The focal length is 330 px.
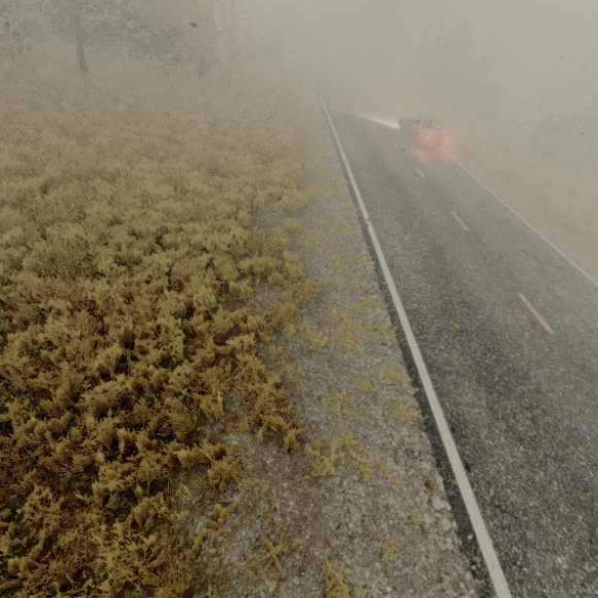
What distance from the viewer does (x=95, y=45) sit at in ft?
74.2

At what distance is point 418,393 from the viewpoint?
5776 millimetres

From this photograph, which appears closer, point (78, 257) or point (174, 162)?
point (78, 257)

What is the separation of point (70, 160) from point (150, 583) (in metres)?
11.7

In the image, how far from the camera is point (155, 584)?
3.21 m

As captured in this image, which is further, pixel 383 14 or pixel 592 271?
pixel 383 14

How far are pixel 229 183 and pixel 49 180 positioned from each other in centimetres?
495

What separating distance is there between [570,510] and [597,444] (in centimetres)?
157

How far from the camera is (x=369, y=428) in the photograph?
5170mm

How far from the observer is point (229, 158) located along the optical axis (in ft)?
41.2

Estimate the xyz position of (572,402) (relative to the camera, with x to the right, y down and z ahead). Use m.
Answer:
(5.11, 1.94, 5.96)

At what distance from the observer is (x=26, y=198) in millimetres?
8009

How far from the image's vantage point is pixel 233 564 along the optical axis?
360cm

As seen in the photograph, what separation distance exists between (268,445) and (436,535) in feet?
8.12

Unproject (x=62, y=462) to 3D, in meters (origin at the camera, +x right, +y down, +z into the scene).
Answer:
(-3.03, 2.10, 4.21)

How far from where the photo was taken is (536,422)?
5.51 metres

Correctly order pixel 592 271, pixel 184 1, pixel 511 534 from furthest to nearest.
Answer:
pixel 184 1 > pixel 592 271 > pixel 511 534

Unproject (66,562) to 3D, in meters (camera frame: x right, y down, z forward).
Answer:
(-2.40, 2.72, 3.35)

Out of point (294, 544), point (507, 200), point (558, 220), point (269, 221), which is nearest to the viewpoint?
point (294, 544)

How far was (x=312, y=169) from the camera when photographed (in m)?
14.1

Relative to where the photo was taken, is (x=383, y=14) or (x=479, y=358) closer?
(x=479, y=358)

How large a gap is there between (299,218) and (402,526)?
8462 mm
